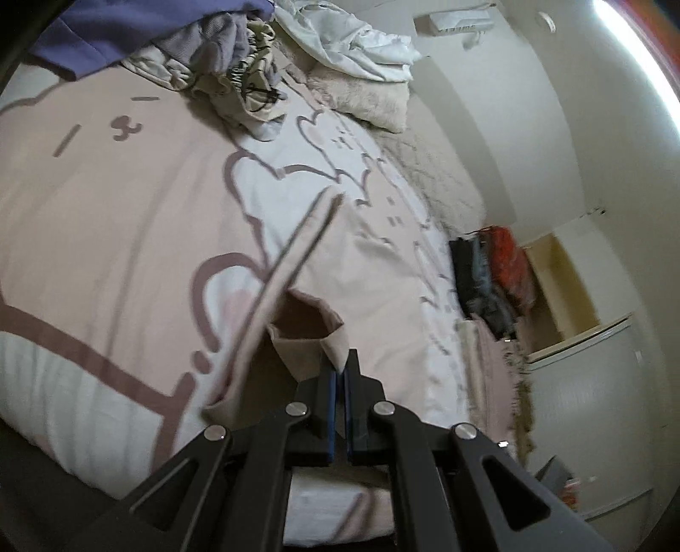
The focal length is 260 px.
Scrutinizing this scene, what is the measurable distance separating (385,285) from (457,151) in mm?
1228

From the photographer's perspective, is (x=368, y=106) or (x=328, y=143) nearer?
(x=328, y=143)

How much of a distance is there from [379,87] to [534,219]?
1.434 meters

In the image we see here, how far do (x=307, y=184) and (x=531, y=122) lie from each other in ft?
4.745

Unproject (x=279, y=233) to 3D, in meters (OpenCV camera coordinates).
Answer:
(-0.057, -0.057, 0.251)

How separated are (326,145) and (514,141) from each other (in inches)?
49.56

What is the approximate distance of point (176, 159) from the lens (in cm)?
16.7

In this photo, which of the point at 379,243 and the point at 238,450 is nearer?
the point at 238,450

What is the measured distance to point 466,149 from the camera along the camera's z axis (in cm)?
112.8

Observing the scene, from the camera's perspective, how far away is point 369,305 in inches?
11.54

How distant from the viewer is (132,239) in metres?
0.119

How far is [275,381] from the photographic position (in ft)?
0.540

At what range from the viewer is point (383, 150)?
75.2 cm

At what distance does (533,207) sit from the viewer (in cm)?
128.0

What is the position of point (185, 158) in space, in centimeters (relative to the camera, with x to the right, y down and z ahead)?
(-13.0, -11.4, 17.6)

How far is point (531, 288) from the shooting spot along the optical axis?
4.666 ft

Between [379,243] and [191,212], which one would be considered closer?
[191,212]
